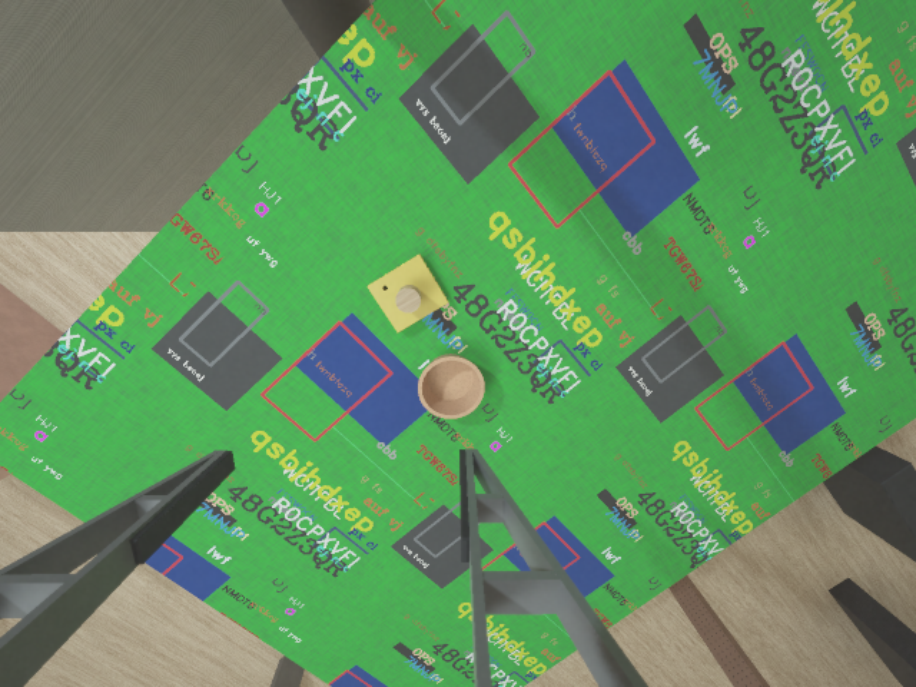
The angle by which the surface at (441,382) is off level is 0 degrees.
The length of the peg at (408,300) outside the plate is 1.0 inches.
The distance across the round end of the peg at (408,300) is 0.9 inches.
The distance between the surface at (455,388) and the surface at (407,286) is 5.2 inches.
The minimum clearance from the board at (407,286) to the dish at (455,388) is 1.7 inches.
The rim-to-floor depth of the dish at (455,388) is 1.0 inches.
